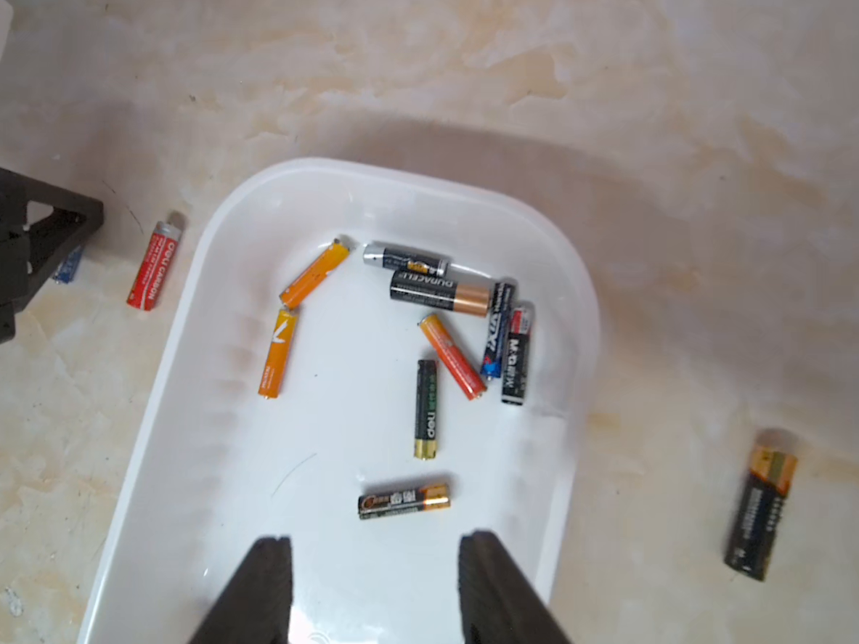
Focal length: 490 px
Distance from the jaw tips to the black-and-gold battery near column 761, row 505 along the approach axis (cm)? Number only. 8.1
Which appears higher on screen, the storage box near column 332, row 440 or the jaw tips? the storage box near column 332, row 440
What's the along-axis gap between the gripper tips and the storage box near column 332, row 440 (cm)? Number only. 13.0
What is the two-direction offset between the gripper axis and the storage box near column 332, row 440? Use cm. left: 2.0, down: 8.4
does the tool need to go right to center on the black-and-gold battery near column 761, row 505 yes
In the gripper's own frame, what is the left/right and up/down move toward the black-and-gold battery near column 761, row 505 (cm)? right: 15.9, down: 7.2
